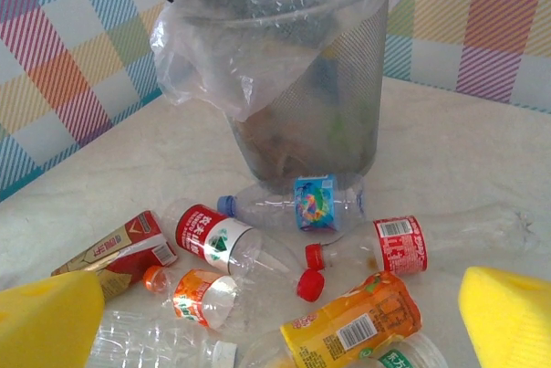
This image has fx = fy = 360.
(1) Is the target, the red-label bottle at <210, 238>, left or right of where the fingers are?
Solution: Left.
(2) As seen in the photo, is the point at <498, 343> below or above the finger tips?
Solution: Below.
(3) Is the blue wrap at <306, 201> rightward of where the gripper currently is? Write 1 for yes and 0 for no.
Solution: 1
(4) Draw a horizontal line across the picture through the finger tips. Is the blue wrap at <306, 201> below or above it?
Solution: Above.
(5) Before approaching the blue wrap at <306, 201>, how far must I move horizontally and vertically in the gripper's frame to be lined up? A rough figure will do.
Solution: Right 1 in, down 7 in.
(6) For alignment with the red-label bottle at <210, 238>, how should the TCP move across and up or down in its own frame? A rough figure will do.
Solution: Left 3 in, down 8 in.
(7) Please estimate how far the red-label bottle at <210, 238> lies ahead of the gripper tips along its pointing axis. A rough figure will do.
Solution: ~11 in.
